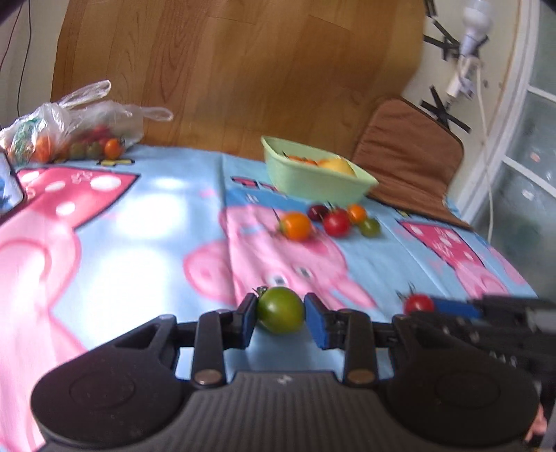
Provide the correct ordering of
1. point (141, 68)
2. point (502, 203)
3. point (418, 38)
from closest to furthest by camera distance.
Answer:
1. point (141, 68)
2. point (418, 38)
3. point (502, 203)

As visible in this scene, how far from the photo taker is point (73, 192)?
0.688 feet

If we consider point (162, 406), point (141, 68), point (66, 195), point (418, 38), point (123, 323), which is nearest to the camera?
point (162, 406)

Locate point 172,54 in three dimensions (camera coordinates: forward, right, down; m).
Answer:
(0.353, -0.206, -0.340)

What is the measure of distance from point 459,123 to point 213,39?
665 mm

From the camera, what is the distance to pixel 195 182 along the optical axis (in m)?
0.306

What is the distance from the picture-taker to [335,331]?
0.104 m

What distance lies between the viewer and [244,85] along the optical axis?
42.1 centimetres

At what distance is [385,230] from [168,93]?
45.5 centimetres

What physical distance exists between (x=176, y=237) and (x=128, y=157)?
22.1 cm

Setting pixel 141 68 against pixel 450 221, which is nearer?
pixel 141 68

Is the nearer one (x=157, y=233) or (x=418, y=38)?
(x=157, y=233)

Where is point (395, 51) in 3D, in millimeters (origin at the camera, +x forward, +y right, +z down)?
(401, 233, -393)

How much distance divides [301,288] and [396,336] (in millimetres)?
122

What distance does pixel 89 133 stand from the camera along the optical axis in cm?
27.7

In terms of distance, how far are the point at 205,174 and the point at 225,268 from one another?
7.59 inches

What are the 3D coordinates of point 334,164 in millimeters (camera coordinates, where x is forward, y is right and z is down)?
(373, 74, -111)

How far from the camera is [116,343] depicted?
67 millimetres

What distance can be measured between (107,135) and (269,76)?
30.4 cm

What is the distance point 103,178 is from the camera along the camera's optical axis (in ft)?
0.830

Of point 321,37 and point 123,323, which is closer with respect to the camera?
point 123,323

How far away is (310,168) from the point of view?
32.6 centimetres

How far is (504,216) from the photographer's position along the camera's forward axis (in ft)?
1.921
